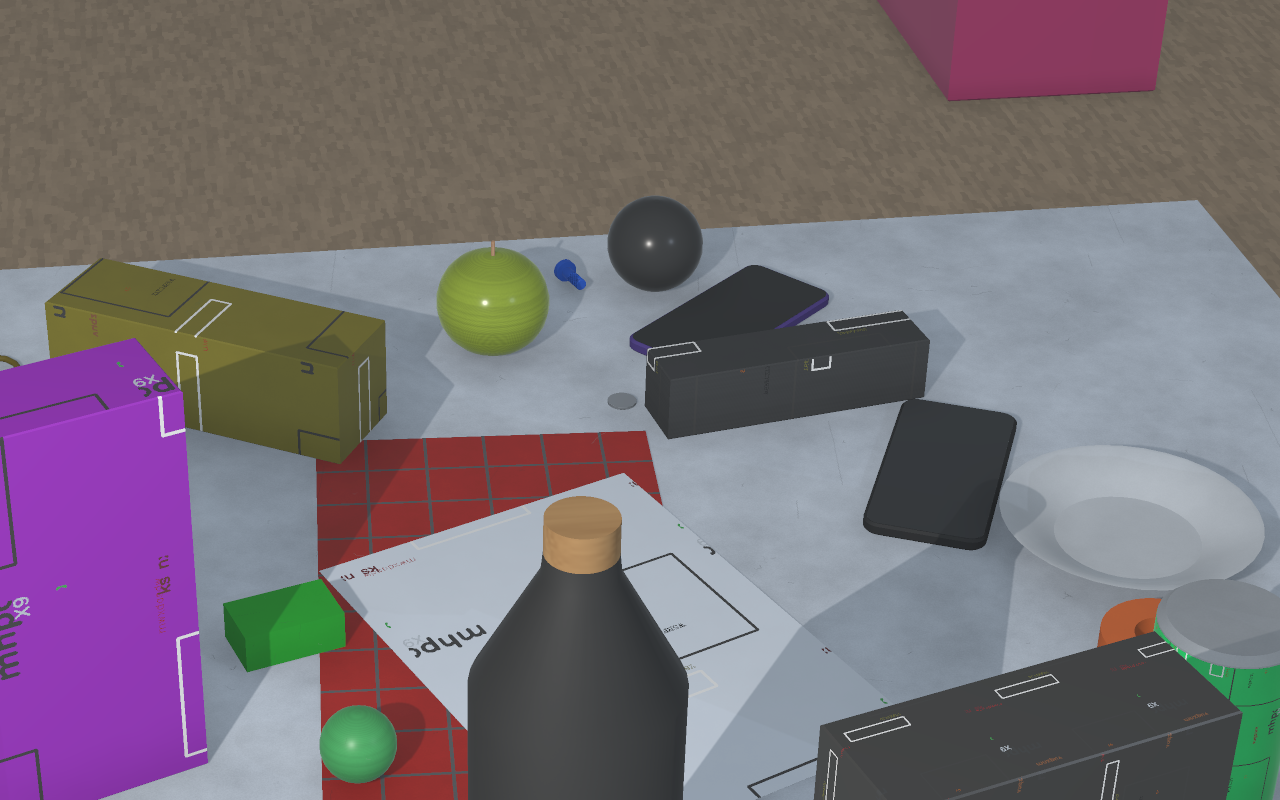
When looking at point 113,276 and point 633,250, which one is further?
point 633,250

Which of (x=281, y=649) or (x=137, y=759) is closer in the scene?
(x=137, y=759)

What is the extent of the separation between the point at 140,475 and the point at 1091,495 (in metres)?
0.623

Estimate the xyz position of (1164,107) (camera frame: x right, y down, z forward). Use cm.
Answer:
(89.1, -49.7, 433.2)

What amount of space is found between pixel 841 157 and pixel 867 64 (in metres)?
0.387

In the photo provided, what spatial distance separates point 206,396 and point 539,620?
657 millimetres

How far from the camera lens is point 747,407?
162.4 cm

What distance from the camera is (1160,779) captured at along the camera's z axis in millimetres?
1027

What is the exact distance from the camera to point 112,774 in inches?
50.98

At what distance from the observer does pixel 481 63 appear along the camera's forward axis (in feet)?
14.421

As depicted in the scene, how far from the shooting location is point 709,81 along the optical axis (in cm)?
436.2

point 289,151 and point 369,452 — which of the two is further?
point 289,151

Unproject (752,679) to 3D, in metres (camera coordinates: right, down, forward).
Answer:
(0.062, 0.154, 1.402)

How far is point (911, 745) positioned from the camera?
1.003m

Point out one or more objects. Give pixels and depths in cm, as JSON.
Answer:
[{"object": "box", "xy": [236, 355], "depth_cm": 156.4}]

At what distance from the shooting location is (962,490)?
5.121 ft

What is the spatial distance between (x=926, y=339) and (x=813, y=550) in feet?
0.666

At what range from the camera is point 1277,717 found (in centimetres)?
127.6
